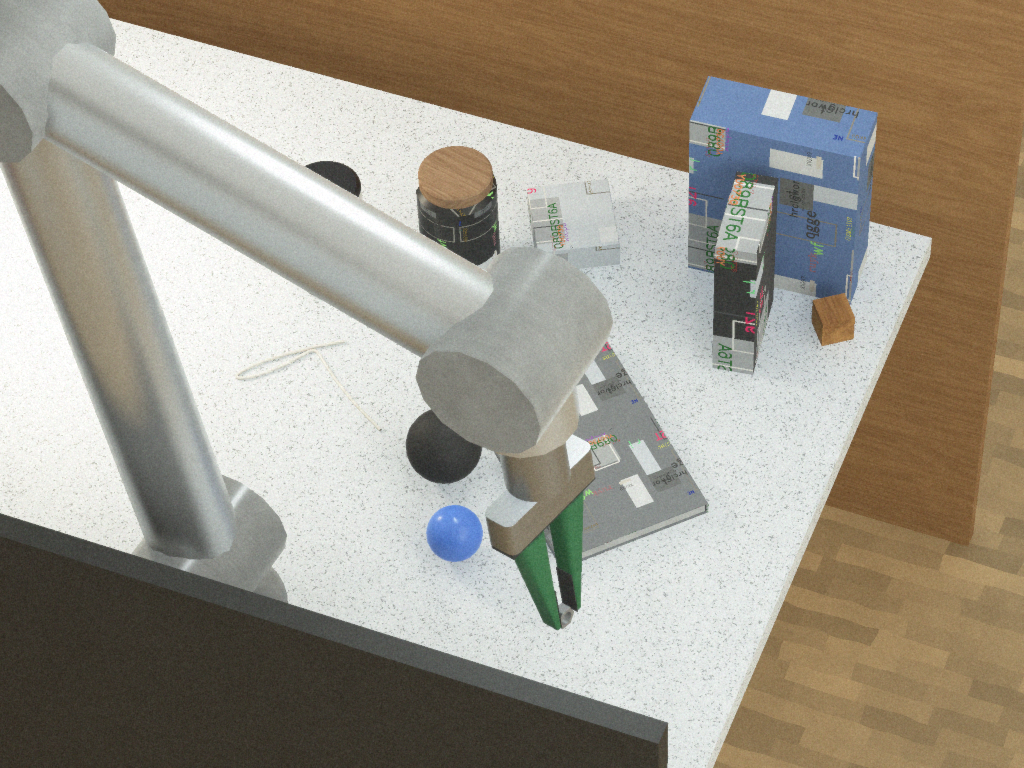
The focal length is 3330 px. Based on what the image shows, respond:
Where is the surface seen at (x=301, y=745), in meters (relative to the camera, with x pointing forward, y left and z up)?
(2.648, 0.167, -0.287)

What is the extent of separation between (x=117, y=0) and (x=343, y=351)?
877 mm

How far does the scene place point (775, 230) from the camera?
294.1cm

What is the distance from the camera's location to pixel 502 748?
8.306 ft

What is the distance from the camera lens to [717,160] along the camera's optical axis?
2924mm

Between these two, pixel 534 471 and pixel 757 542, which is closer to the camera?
pixel 534 471

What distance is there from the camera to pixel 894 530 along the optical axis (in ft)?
12.773

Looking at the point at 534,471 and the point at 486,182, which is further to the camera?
the point at 486,182

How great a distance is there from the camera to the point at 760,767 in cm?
369.3

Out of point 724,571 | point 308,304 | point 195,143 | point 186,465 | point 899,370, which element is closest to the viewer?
point 195,143

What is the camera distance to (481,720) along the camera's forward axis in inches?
98.92

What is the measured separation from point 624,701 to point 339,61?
1131 millimetres

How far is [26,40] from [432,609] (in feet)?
2.369

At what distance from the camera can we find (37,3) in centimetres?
231.5

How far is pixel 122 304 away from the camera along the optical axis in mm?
2477

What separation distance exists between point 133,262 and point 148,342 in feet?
0.243

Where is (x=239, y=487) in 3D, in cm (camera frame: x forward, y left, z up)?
(271.9, 22.2, -8.4)
